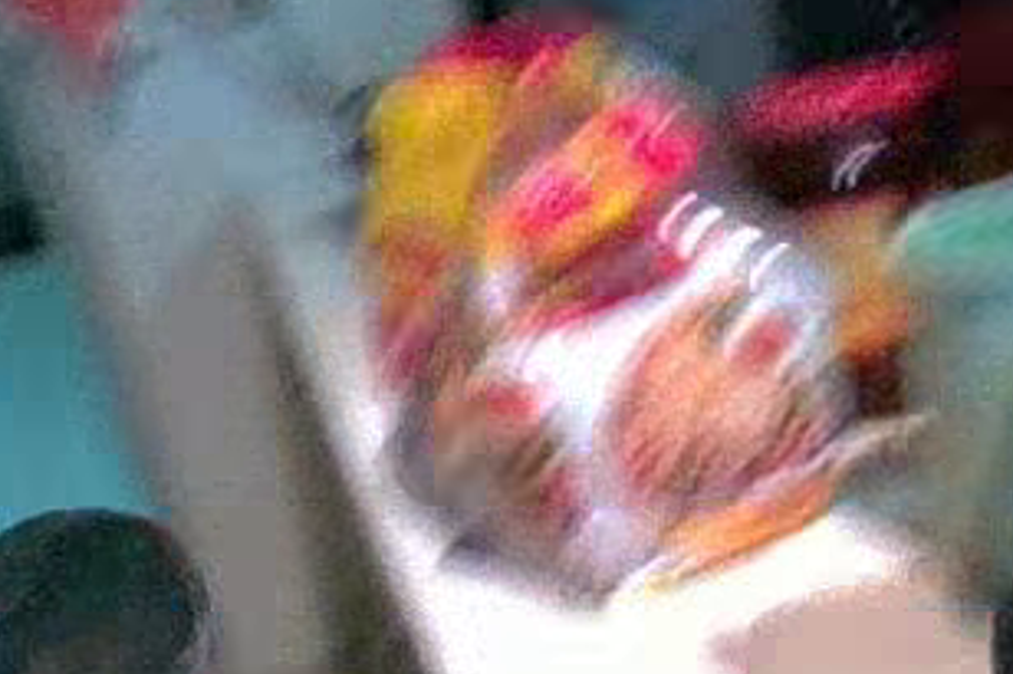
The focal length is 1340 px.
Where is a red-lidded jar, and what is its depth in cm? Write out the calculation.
Position in the image: (840, 143)
Endpoints: (837, 66), (846, 365)
Size in pixels = sqrt((846 - 837)^2 + (365 - 66)^2) = 299 px
True size ≈ 9.3 cm
Distance from the camera = focal length * true size / size in pixels = 1340 * 9.3 / 299 = 41.7 cm
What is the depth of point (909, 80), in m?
0.40
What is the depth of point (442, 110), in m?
0.40
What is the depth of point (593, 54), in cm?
34.7
